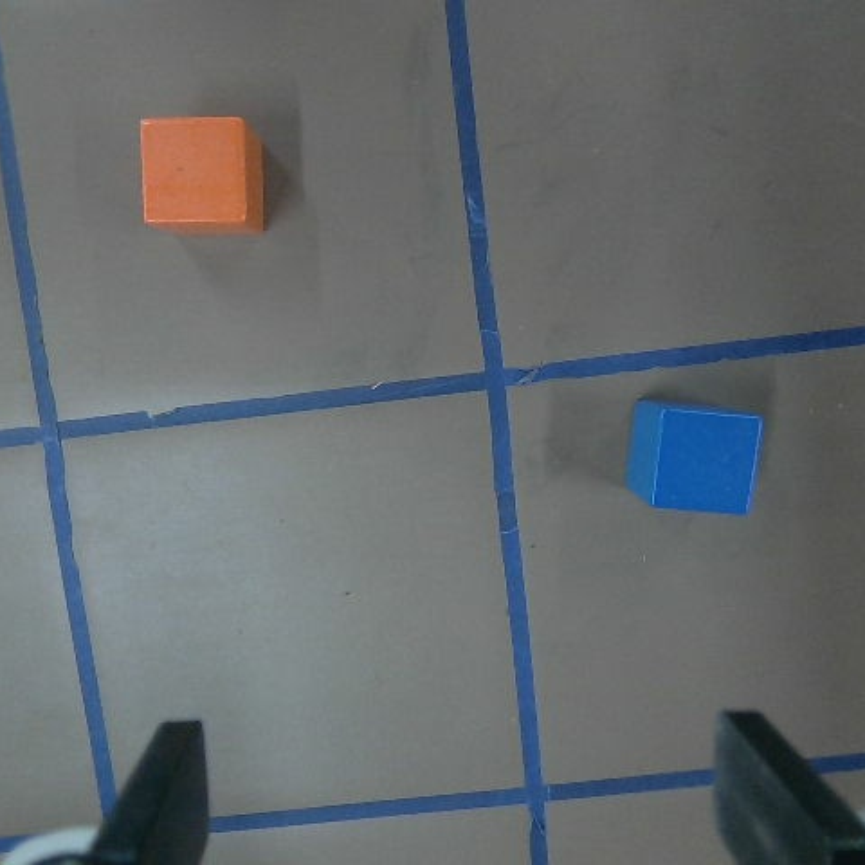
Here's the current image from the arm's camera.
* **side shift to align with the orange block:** 4.0 inches left
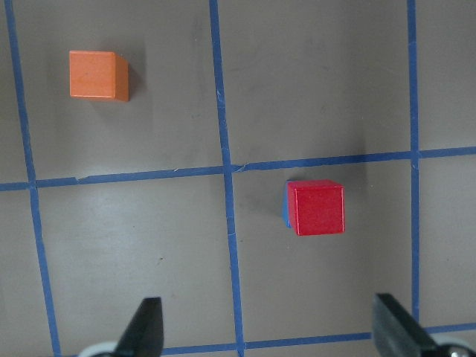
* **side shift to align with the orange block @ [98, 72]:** 6.4 inches left
